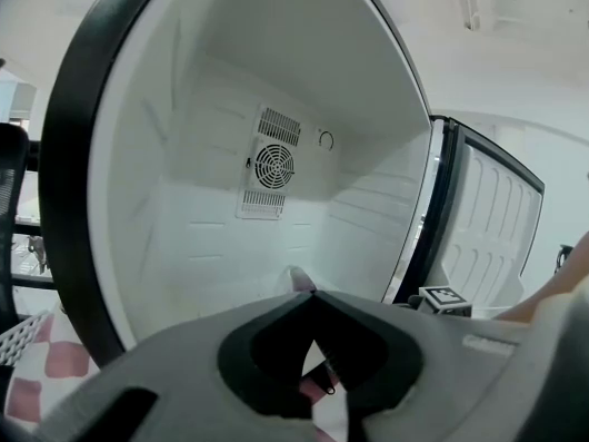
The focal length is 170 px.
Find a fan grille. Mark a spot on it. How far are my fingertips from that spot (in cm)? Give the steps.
Where the fingertips would meet: at (318, 290), depth ≈ 11.0 cm
Fan grille: at (275, 160), depth ≈ 30.2 cm
Forward = object depth - fingertip depth = 30.2 - 11.0 = 19.2 cm
Right of the fingertips ≈ -6.8 cm
Down from the fingertips ≈ -15.0 cm
Straight-line distance = sqrt(forward^2 + right^2 + down^2) = sqrt(19.2^2 + (-6.8)^2 + (-15.0)^2) = 25.3 cm
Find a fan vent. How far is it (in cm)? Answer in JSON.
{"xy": [275, 125], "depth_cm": 28.3}
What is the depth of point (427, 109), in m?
0.22
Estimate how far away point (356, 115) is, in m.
0.29
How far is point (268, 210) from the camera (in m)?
0.33
